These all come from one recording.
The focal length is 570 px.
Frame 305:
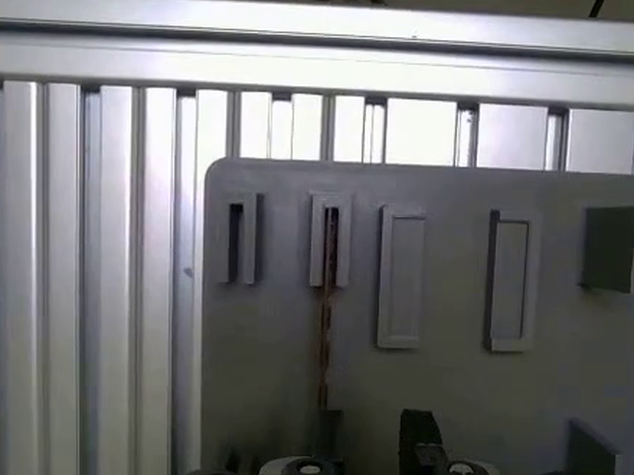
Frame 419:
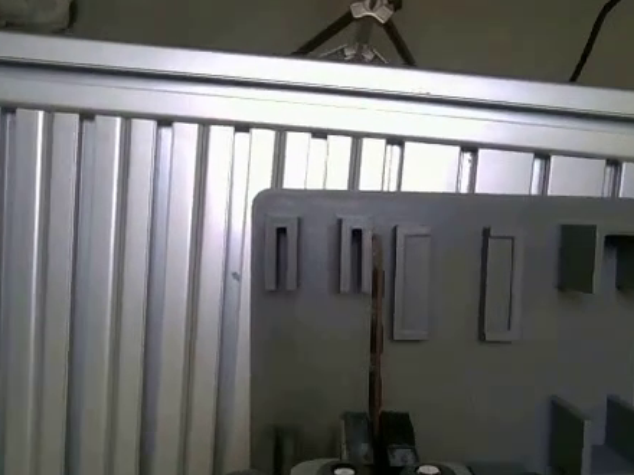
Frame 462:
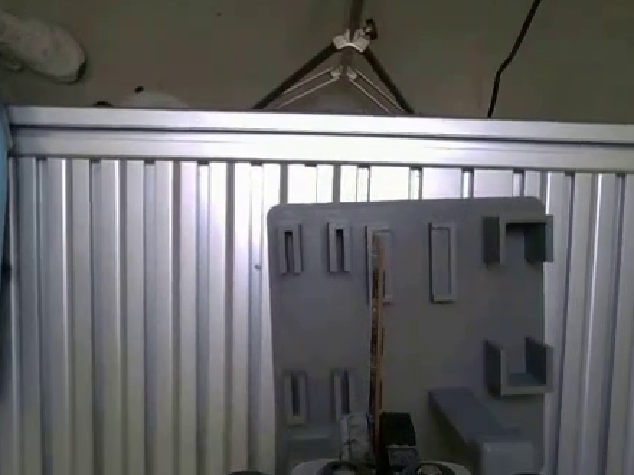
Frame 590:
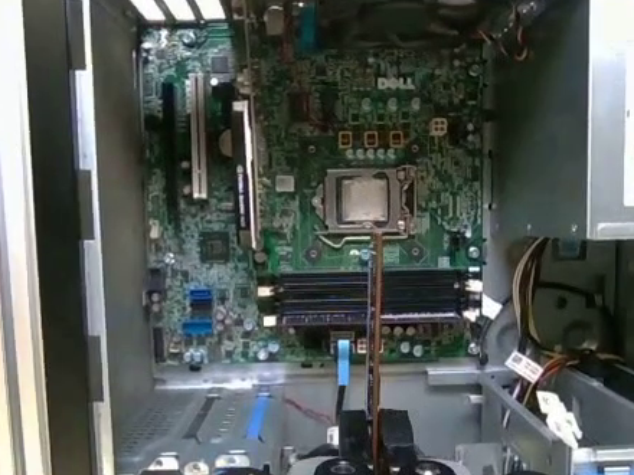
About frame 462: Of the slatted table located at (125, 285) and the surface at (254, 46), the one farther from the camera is the surface at (254, 46).
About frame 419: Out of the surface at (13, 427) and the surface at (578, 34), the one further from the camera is the surface at (578, 34).
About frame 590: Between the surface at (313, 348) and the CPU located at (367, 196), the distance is 11.8 cm.
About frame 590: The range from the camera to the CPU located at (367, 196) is 41.4 cm.
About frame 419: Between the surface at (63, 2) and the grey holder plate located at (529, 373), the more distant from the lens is the surface at (63, 2).
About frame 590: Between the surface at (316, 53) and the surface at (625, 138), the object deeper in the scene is the surface at (316, 53).
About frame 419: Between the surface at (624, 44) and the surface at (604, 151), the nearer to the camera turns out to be the surface at (604, 151).
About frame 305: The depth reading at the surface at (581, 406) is 24.1 cm.
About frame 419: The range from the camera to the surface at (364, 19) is 77.4 cm.
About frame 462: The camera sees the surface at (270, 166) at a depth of 42.9 cm.
